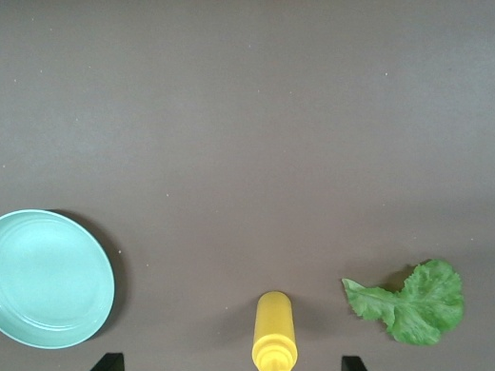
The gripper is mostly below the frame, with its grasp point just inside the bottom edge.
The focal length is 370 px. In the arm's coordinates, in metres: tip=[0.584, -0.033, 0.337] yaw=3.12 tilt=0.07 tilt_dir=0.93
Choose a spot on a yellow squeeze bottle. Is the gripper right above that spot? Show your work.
Yellow squeeze bottle: pixel (275, 333)
Spot straight below the gripper: (259, 231)
Offset right in the picture: about 0.019 m
Offset up in the picture: about -0.088 m
Picture right, in the arm's axes = (cos(yaw), sin(yaw)) = (cos(3.12), sin(3.12)) = (-1.000, 0.022)
Picture up, in the arm's axes = (-sin(yaw), cos(yaw)) = (-0.022, -1.000)
Move = offset right * picture right + offset up * picture up = 0.019 * (-1.000, 0.022) + (-0.088) * (-0.022, -1.000) = (-0.017, 0.088) m
New position = tip + move = (0.584, -0.033) + (-0.017, 0.088) = (0.567, 0.055) m
Length of the move = sqrt((-0.017)^2 + 0.088^2) = 0.090 m
Lined up (within 0.02 m)? 0.090 >= 0.02, so no
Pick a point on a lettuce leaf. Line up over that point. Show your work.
Lettuce leaf: pixel (415, 302)
Spot straight below the gripper: (259, 231)
Offset right in the picture: about 0.209 m
Offset up in the picture: about -0.100 m
Picture right, in the arm's axes = (cos(yaw), sin(yaw)) = (cos(3.12), sin(3.12)) = (-1.000, 0.022)
Picture up, in the arm's axes = (-sin(yaw), cos(yaw)) = (-0.022, -1.000)
Move = offset right * picture right + offset up * picture up = 0.209 * (-1.000, 0.022) + (-0.100) * (-0.022, -1.000) = (-0.207, 0.105) m
New position = tip + move = (0.584, -0.033) + (-0.207, 0.105) = (0.377, 0.072) m
Length of the move = sqrt((-0.207)^2 + 0.105^2) = 0.232 m
Already lined up (within 0.02 m)? 0.232 >= 0.02, so no
